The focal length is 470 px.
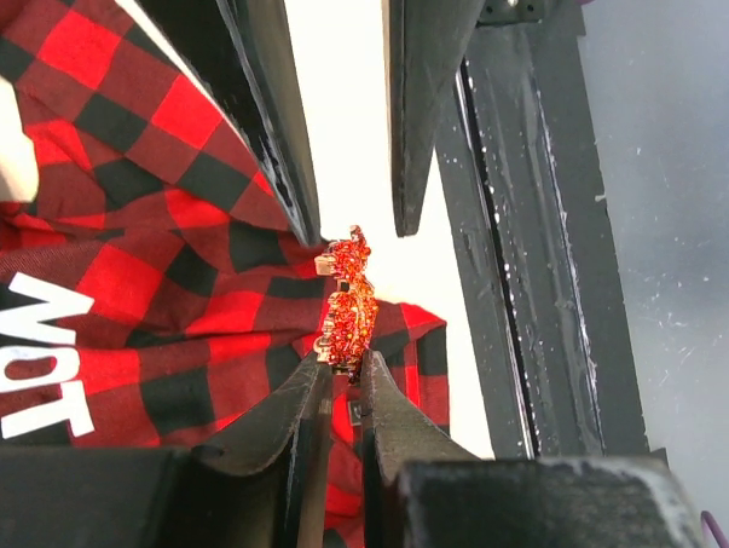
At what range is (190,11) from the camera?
7.8cm

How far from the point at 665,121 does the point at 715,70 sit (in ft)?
0.26

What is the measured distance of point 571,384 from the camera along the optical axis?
400 millimetres

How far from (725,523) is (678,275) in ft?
0.80

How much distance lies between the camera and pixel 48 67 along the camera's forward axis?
0.30m

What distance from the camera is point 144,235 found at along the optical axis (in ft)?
0.89

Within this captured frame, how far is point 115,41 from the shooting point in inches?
12.16

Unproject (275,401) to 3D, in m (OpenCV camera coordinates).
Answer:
(-0.019, 0.027, 0.099)

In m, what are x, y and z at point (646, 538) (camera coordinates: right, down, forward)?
(0.018, 0.017, 0.029)

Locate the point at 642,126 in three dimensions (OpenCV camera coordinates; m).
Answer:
(0.257, -0.136, 0.429)

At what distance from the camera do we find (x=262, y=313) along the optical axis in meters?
0.28

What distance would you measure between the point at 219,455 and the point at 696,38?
0.57 metres

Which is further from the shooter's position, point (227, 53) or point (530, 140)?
point (530, 140)

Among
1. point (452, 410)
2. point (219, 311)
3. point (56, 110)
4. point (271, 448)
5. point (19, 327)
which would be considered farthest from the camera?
point (452, 410)

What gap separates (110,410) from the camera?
252 mm

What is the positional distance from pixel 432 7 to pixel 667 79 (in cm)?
47.4

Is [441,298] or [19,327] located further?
[441,298]

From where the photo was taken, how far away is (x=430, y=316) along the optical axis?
347mm

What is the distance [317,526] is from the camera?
107 mm

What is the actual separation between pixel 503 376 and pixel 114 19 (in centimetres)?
38.4

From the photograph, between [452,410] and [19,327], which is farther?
[452,410]

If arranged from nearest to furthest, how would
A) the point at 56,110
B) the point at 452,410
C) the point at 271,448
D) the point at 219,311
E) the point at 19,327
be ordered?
the point at 271,448
the point at 19,327
the point at 219,311
the point at 56,110
the point at 452,410

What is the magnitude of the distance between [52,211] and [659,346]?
0.49m
